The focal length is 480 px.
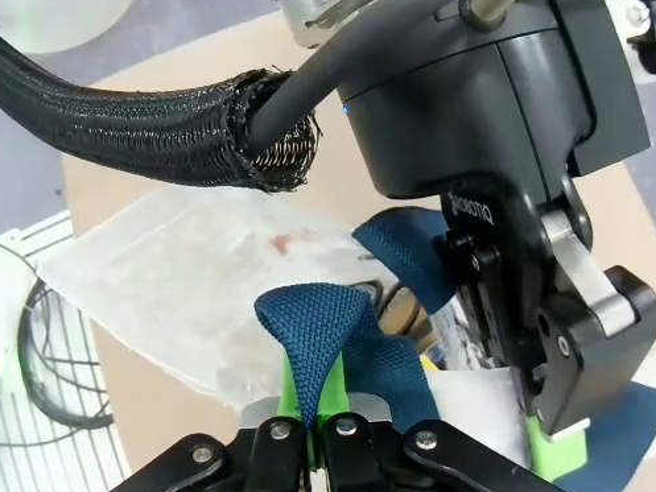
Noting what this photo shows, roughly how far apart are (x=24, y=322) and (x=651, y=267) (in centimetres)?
81.2

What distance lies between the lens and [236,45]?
0.548 m

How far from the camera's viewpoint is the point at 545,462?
0.146 m

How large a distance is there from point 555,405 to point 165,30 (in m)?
1.857

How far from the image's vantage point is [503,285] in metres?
0.141

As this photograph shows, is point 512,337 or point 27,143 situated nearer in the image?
point 512,337

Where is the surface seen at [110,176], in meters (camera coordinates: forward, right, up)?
(0.508, -0.250, 0.082)

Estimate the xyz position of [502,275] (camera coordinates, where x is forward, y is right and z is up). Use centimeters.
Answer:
(14.0, 5.4, -0.9)

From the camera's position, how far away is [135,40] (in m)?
1.622

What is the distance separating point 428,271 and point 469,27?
9.4 cm

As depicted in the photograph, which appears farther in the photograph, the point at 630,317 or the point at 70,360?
the point at 70,360

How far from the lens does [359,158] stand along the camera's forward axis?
0.497 metres

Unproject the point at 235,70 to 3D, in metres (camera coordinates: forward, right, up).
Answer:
(0.537, -0.108, 0.210)

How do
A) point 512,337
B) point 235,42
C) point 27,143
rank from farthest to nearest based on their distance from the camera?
point 27,143, point 235,42, point 512,337

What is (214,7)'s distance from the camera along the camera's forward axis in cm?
163.9

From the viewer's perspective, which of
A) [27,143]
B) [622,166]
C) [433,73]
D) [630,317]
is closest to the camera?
[630,317]

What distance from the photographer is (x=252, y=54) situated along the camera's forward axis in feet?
1.781

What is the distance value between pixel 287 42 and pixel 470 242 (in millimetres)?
471

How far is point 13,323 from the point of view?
577 millimetres

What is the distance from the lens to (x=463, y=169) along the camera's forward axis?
0.128 metres

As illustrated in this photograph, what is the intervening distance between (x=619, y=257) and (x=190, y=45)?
56.4 cm

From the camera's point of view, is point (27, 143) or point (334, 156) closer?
point (334, 156)

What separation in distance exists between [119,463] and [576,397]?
59.5 centimetres
